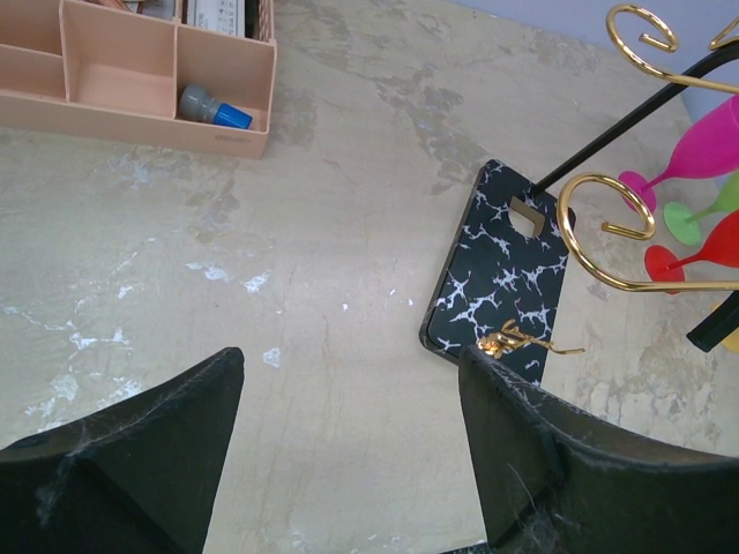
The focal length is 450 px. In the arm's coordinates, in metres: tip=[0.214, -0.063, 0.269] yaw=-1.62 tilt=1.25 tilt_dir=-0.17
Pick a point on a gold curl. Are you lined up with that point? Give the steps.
Gold curl: pixel (671, 43)
Spot straight below the gripper: (254, 423)
Error right in the picture ≈ 0.188 m
Error up in the picture ≈ 0.196 m
Picture right, in the arm's axes = (cos(yaw), sin(yaw)) = (cos(-1.62), sin(-1.62)) = (-0.049, -0.999)
Picture up, in the arm's axes = (-sin(yaw), cos(yaw)) = (0.999, -0.049)
Move = error right × picture right + error up × picture up = 0.188 × (-0.049, -0.999) + 0.196 × (0.999, -0.049) = (0.187, -0.197) m
New position = tip + move = (0.214, -0.063) + (0.187, -0.197) = (0.401, -0.260) m
Length of the move = √(0.187² + (-0.197)²) = 0.272 m
Lined up (within 0.02 m)? 0.272 ≥ 0.02, so no
